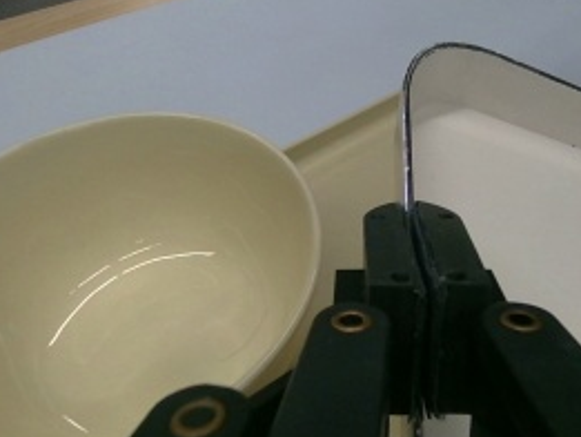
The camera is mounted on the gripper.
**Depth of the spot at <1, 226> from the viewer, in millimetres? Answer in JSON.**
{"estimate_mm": 176}

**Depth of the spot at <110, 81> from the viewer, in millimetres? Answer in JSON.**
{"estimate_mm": 323}

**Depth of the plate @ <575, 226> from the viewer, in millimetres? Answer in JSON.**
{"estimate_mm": 192}

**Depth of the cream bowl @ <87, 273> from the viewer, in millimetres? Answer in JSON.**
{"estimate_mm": 209}

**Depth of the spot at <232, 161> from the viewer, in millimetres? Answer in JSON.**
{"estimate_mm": 182}

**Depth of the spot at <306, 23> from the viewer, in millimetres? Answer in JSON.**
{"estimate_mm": 360}

